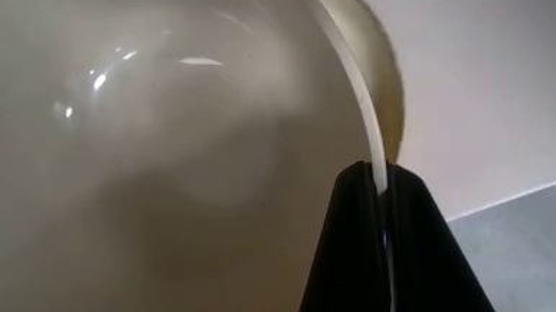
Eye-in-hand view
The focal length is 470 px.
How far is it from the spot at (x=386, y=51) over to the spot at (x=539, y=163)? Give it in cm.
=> around 8.6 cm
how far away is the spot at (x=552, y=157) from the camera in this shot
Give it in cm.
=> around 18.9 cm
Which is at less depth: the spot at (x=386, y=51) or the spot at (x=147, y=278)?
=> the spot at (x=147, y=278)
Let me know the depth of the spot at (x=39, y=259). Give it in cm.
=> around 17.7 cm
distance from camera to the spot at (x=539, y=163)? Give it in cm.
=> around 19.1 cm
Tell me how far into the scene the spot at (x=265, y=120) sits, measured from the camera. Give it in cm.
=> around 18.1 cm
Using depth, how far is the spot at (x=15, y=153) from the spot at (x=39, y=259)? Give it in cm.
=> around 4.0 cm
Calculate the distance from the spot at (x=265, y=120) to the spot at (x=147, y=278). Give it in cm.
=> around 7.5 cm
